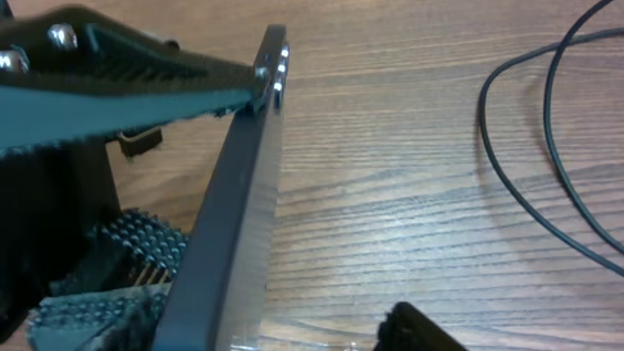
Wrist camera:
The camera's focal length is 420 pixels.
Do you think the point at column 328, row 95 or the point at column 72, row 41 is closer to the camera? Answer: point at column 72, row 41
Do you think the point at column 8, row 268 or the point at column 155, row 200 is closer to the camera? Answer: point at column 8, row 268
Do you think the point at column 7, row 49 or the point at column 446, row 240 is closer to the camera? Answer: point at column 7, row 49
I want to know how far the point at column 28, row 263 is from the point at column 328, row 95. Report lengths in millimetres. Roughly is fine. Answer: 288
